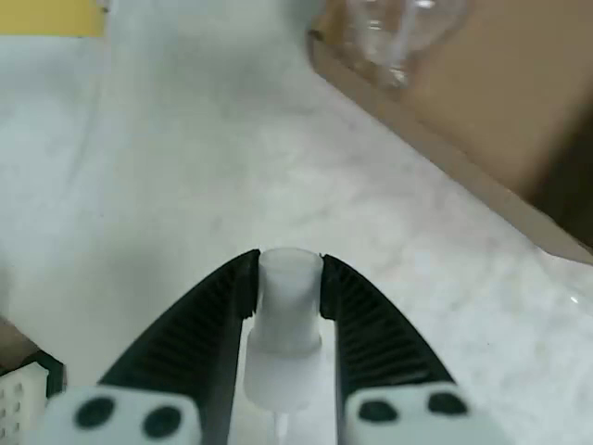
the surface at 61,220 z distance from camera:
23.5 cm.
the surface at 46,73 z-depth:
23.5 cm.
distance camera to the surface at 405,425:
7.3 cm.
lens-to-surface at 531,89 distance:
22.7 cm.
